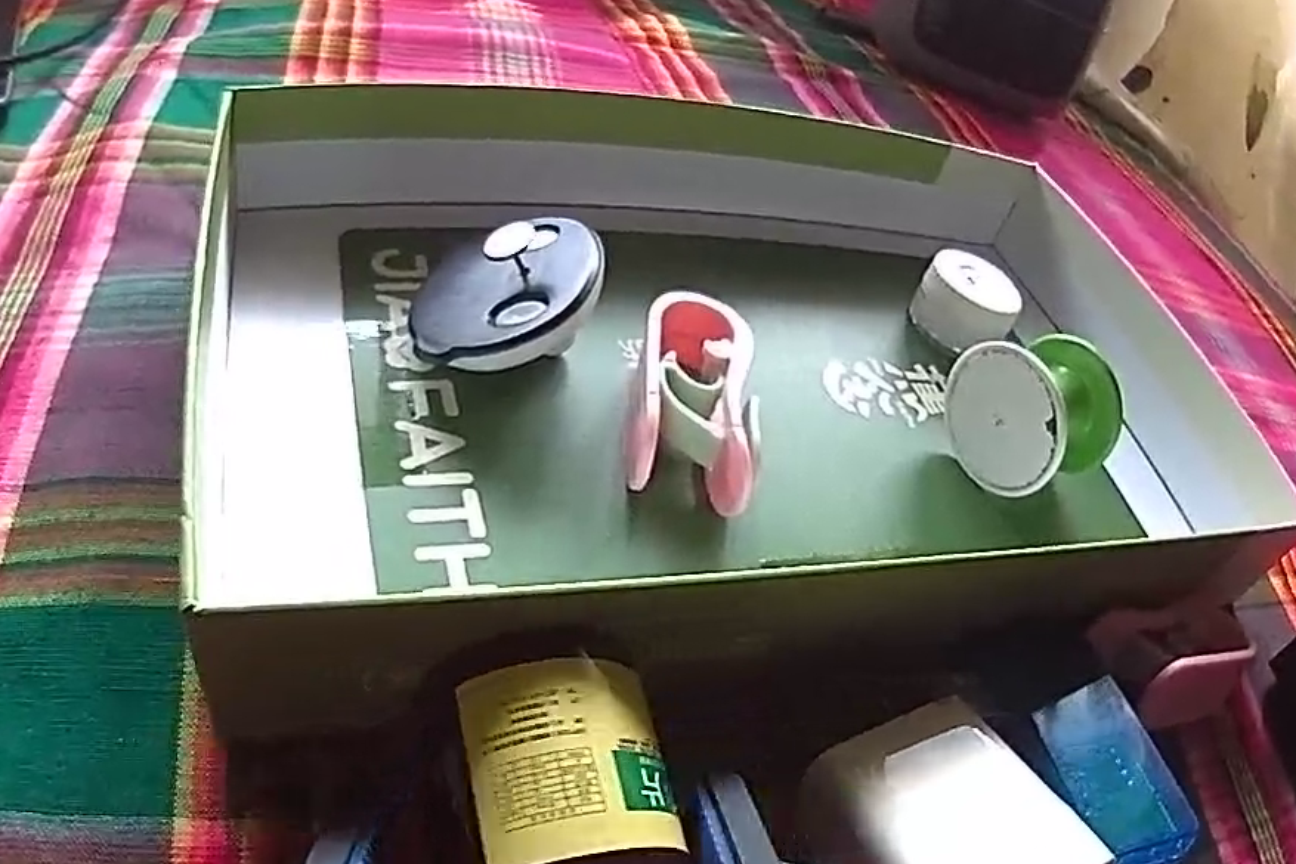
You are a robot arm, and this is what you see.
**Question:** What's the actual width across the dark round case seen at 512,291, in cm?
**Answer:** 4.0 centimetres, roughly.

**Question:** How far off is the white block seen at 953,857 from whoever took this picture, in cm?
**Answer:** I'd estimate 10.8 centimetres.

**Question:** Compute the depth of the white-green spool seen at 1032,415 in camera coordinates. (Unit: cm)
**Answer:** 17.0 centimetres, roughly.

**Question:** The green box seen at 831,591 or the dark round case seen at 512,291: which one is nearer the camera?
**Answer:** The green box is nearer.

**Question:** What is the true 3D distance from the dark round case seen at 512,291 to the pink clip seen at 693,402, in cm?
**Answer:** Approximately 4.1 centimetres.

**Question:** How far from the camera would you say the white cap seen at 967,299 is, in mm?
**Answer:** About 203 millimetres.

